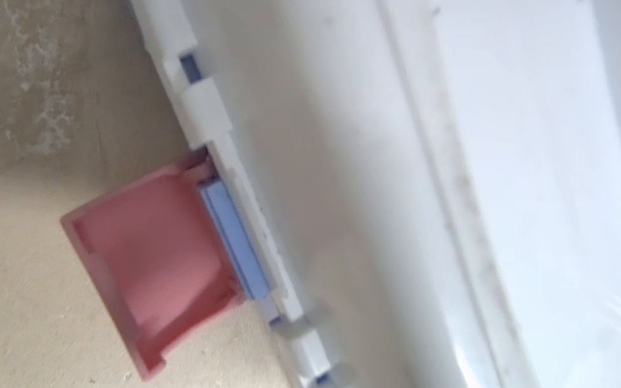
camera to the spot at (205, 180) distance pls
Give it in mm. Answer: 116 mm.
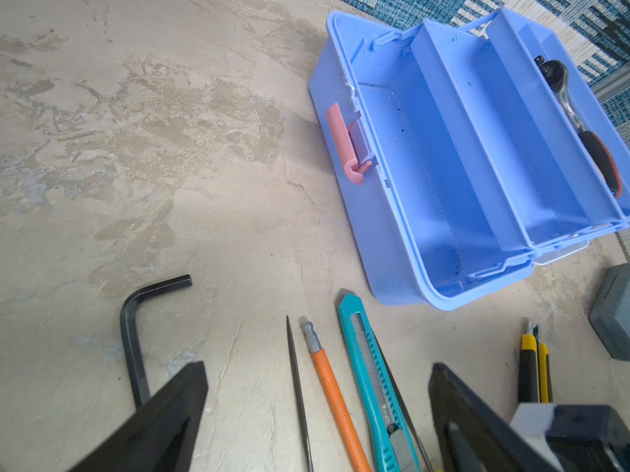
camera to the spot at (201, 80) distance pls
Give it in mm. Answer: 251 mm.
